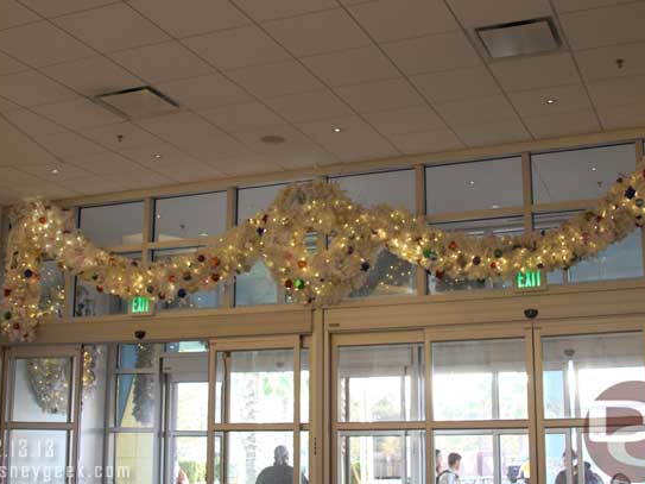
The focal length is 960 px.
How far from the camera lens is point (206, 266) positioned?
9.10 metres

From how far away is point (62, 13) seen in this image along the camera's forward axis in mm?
5837

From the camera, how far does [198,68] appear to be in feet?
21.8

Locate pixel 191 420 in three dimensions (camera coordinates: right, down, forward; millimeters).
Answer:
(-1736, 2368, 12816)

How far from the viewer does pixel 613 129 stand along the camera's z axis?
311 inches

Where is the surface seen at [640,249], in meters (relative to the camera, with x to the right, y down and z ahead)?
(2.58, 0.06, 7.77)

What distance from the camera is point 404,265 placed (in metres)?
8.63

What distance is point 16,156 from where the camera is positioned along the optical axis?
8733 millimetres

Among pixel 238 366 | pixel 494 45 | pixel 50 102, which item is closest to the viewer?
pixel 494 45

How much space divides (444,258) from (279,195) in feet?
5.71

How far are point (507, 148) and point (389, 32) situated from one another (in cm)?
260

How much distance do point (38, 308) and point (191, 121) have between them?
3.54 meters

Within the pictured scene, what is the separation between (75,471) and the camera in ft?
32.3

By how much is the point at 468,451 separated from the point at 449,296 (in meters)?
1.31

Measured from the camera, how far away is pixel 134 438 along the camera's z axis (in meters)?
13.0

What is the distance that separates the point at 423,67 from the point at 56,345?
5.43m

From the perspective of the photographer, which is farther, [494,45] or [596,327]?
[596,327]

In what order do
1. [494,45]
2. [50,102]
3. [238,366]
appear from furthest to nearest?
[238,366] > [50,102] > [494,45]

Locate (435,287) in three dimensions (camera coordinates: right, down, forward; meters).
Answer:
(0.99, 0.40, 8.47)

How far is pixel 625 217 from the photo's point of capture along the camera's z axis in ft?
24.8

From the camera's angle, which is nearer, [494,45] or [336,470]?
[494,45]

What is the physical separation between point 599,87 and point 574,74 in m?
0.35

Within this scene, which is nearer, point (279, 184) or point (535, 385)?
point (535, 385)
